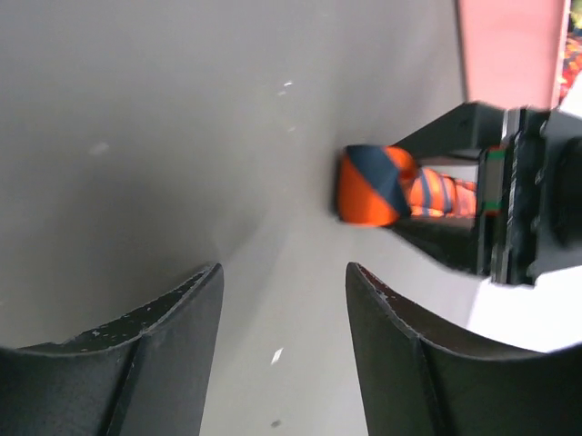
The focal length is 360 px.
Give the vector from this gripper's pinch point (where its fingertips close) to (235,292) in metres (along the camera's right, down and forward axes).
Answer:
(-0.022, 0.013, 0.015)

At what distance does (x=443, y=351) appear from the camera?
0.06m

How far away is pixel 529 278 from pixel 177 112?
0.16 metres

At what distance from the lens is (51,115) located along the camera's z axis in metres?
0.10

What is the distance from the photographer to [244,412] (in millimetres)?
185

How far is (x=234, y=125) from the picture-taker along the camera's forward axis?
147 millimetres

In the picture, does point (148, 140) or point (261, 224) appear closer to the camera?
point (148, 140)

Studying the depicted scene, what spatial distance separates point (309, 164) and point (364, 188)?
3.2 cm

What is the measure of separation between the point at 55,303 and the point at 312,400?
0.19 m

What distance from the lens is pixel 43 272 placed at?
0.330 ft

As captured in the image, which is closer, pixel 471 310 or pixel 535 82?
pixel 535 82

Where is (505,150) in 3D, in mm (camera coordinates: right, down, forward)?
(93, -31, 153)

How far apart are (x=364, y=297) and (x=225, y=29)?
111mm

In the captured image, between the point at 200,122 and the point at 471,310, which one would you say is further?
the point at 471,310

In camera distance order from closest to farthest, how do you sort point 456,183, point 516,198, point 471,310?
point 516,198
point 456,183
point 471,310

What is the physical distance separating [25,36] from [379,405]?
0.13m

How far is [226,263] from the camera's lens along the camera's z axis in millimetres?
157

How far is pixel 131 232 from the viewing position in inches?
4.71

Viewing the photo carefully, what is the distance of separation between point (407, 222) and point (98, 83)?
0.515ft

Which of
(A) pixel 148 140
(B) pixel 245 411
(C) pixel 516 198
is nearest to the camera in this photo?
(A) pixel 148 140

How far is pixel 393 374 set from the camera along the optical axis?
81mm

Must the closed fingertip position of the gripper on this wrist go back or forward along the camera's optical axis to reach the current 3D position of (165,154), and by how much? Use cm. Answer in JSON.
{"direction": "back", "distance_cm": 2.5}

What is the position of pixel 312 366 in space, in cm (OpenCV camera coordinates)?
(1.4, 9.6, 23.4)

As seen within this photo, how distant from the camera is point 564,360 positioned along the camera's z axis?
3.6 cm

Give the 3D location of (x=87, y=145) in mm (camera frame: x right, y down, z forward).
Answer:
(-60, -22, 104)

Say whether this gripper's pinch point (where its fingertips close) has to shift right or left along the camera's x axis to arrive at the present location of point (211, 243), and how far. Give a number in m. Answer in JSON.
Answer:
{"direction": "left", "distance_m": 0.029}

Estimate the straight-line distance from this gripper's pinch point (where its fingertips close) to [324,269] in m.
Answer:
0.08
